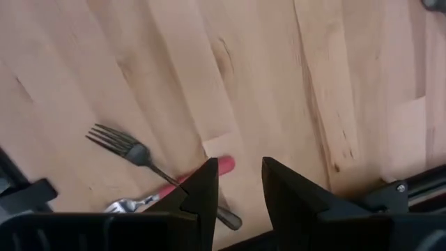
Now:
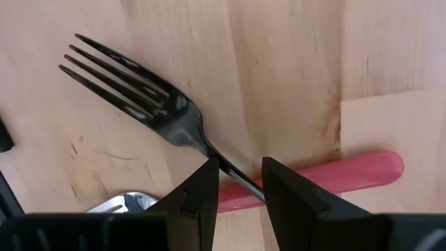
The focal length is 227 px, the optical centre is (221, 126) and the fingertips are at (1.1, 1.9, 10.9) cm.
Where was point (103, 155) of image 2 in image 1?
[105, 188]
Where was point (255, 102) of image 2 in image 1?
[166, 147]
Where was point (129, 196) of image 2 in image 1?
[120, 202]
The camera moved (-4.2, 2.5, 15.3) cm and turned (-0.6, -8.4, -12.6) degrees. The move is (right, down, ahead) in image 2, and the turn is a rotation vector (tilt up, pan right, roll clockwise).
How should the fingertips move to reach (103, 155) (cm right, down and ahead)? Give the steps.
In image 1: (105, 188)
Lens distortion: small
With the camera's turn undone = (105, 188) rotated by (0.6, 8.4, 12.6) degrees = (135, 160)
Parallax in x = 135 − 103 = 32 px
Pixels from centre = 135 − 221 = -86 px
Depth = (focal length × move right − pixels from centre × move ahead) ÷ parallax = (227 × (-4.2) − (-86) × 15.3) ÷ 32 = (-953.4 − (-1315.8)) ÷ 32 = 362.4 ÷ 32 = 11.3 cm
Right of the camera = (x − centre x) × depth ÷ focal length = (103 − 221) × 11.3 ÷ 227 = -5.9 cm
Down from the camera = (y − centre y) × depth ÷ focal length = (155 − 126) × 11.3 ÷ 227 = 1.4 cm
From the fingertips = (right, down, depth) − fingertips = (-5.9, 1.4, 11.3) − (1.1, 1.9, 10.9) = (-7.0, -0.5, 0.4) cm
Would closing now pinch that exact spot? no
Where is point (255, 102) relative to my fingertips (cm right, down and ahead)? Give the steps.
In image 1: (166, 147)
Lens distortion: small
With the camera's turn undone = (166, 147) rotated by (0.6, 8.4, 12.6) degrees = (197, 136)
Parallax in x = 197 − 255 = -58 px
Pixels from centre = 197 − 221 = -24 px
Depth = (focal length × move right − pixels from centre × move ahead) ÷ parallax = (227 × (-4.2) − (-24) × 15.3) ÷ (-58) = (-953.4 − (-367.2)) ÷ (-58) = -586.2 ÷ (-58) = 10.1 cm
Right of the camera = (x − centre x) × depth ÷ focal length = (255 − 221) × 10.1 ÷ 227 = 1.5 cm
Down from the camera = (y − centre y) × depth ÷ focal length = (102 − 126) × 10.1 ÷ 227 = -1.1 cm
From the fingertips = (right, down, depth) − fingertips = (1.5, -1.1, 10.1) − (1.1, 1.9, 10.9) = (0.4, -3.0, -0.8) cm
Would closing now pinch that exact spot? no
